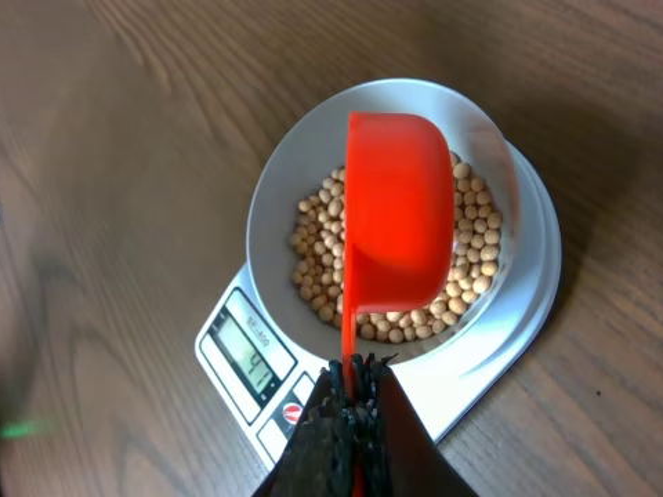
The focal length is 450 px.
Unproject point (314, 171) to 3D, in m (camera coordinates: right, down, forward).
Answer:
(-0.008, -0.038, 0.222)

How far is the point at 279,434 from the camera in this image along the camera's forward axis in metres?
0.258

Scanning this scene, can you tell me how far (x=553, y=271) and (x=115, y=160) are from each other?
38.3 centimetres

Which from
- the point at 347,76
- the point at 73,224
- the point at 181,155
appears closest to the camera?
the point at 347,76

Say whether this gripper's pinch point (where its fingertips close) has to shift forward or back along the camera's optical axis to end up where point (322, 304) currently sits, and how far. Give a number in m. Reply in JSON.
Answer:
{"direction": "forward", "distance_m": 0.116}

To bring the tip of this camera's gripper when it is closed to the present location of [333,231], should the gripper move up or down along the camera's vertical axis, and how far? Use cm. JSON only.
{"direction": "up", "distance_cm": 4.3}

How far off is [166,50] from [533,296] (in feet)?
1.261

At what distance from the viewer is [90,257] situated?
408mm

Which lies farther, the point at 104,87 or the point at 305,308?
the point at 104,87

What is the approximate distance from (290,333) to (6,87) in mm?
589

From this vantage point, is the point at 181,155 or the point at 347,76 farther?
the point at 181,155

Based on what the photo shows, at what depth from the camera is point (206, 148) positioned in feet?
1.175

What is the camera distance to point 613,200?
0.687 ft

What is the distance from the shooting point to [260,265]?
0.208 meters

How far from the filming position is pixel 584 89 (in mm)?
225

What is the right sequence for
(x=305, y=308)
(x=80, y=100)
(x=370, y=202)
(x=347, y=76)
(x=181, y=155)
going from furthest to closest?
(x=80, y=100) > (x=181, y=155) > (x=347, y=76) > (x=305, y=308) > (x=370, y=202)

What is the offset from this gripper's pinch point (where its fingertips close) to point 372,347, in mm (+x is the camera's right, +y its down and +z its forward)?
(15, 9, 100)

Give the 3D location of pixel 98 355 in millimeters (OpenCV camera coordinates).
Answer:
(-193, 89, 376)

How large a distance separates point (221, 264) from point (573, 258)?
0.228 metres

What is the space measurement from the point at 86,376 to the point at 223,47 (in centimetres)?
29.7

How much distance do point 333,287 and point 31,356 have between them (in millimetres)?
362

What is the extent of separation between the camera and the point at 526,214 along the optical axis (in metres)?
0.189

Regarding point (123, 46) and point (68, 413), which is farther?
point (123, 46)

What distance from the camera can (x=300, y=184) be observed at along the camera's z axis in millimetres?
222

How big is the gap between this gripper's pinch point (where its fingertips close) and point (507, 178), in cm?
10.9

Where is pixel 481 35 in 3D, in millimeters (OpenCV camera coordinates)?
(88, -126, 260)

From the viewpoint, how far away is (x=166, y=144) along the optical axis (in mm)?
384
